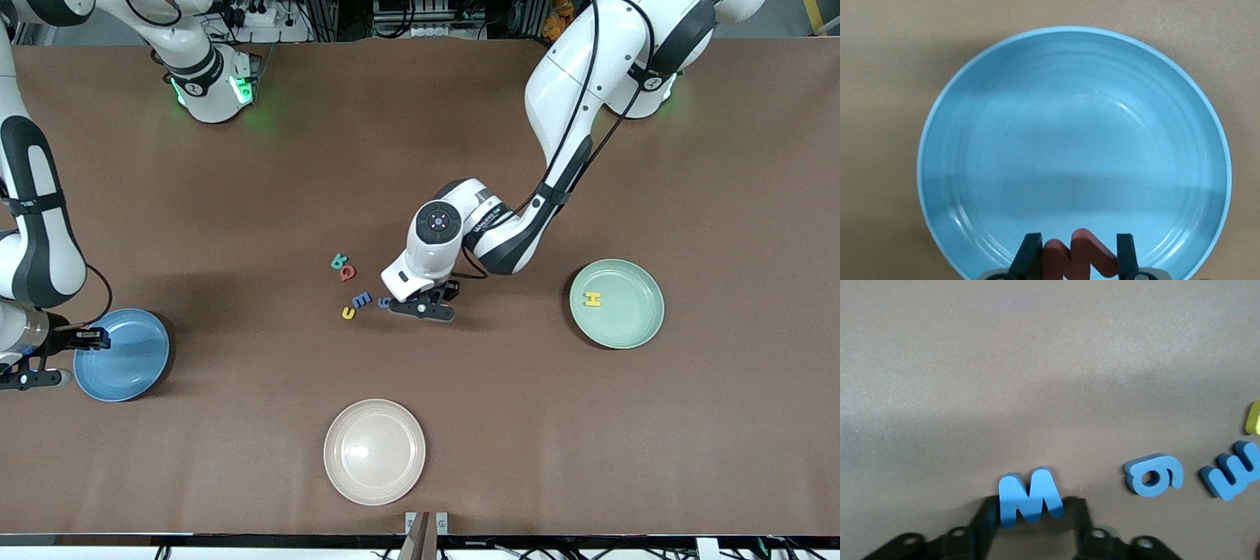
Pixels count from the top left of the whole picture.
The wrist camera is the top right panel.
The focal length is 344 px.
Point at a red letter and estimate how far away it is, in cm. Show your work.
Pixel: (1078, 262)
Opposite edges: (1042, 273), (1107, 248)
Size in pixels = sqrt((1107 - 1042)^2 + (273 - 248)^2) = 70 px
Actual size ≈ 3.0 cm
Depth = focal length * actual size / size in pixels = 344 * 3.0 / 70 = 14.7 cm
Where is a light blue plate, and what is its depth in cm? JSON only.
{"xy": [1073, 134], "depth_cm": 23.2}
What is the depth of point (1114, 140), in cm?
23.2
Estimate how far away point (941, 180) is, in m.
0.227
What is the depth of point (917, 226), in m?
0.250
